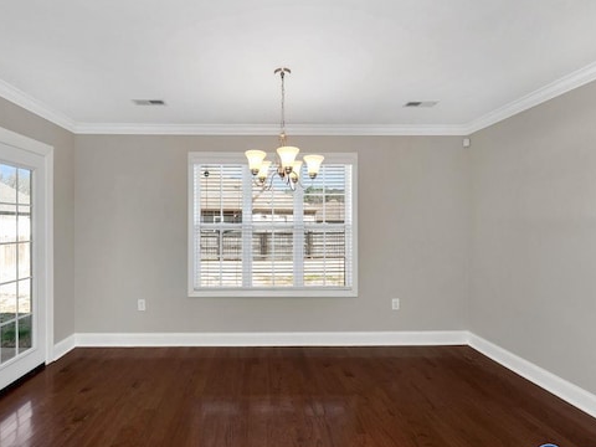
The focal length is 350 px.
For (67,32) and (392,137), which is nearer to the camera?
(67,32)

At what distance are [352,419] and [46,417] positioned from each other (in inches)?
87.7

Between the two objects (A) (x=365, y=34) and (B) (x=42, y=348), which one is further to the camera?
(B) (x=42, y=348)

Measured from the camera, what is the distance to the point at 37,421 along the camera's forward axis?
2.35 meters

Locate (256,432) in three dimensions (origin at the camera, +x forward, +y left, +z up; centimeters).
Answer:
(237, 29, -142)

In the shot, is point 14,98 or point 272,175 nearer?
point 14,98

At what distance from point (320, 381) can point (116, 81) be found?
309cm

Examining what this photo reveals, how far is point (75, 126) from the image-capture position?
376cm

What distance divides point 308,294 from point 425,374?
139 centimetres

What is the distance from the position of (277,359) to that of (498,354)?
7.38 ft

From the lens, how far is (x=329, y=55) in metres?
2.45

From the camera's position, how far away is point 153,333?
3.89 meters

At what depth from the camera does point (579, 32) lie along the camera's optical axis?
2.33 metres

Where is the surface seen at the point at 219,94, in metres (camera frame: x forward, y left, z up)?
(3.07, 0.71, 1.13)

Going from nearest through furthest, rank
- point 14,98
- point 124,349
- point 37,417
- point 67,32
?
point 67,32 < point 37,417 < point 14,98 < point 124,349

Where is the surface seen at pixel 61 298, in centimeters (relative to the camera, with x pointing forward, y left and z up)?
(354, 254, -80)

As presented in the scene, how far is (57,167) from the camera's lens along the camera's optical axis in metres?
3.48

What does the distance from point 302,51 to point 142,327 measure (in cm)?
332

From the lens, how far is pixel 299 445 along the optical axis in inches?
89.0

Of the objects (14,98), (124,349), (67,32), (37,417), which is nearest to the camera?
(67,32)

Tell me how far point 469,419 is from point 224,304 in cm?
252

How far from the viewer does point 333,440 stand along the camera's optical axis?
234 cm

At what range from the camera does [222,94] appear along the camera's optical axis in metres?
3.07
